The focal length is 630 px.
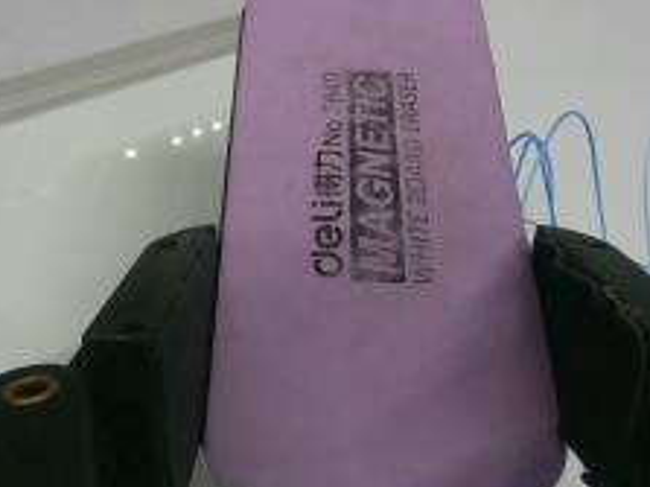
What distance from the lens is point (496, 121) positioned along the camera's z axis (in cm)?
10.5

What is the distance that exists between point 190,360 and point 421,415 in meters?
0.03

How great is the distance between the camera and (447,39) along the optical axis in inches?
4.69

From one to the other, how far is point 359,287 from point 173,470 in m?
0.04

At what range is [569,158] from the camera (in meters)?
0.21

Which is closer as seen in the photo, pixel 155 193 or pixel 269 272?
pixel 269 272

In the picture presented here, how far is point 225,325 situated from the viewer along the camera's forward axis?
88 mm

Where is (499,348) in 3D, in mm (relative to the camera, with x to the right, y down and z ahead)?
(24, 15, 89)

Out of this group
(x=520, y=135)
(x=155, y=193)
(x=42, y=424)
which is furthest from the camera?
(x=520, y=135)

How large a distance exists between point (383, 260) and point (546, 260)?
0.91 inches

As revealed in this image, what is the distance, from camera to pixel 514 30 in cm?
25.6

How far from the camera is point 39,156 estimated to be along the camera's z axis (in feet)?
0.59

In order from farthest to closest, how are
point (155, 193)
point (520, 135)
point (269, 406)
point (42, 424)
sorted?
point (520, 135) → point (155, 193) → point (269, 406) → point (42, 424)

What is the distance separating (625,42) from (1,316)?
0.25 meters

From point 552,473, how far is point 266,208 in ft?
0.18

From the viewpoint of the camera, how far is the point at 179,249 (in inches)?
3.55

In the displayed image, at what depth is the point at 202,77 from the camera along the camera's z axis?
210 mm

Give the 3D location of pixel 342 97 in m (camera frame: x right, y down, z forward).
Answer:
(0.003, -0.024, 0.107)

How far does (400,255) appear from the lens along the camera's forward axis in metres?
0.09

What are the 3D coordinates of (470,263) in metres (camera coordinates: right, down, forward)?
(0.021, 0.003, 0.093)

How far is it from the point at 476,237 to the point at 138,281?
4.9 centimetres

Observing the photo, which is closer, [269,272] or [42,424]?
[42,424]

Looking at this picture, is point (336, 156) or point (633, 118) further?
point (633, 118)
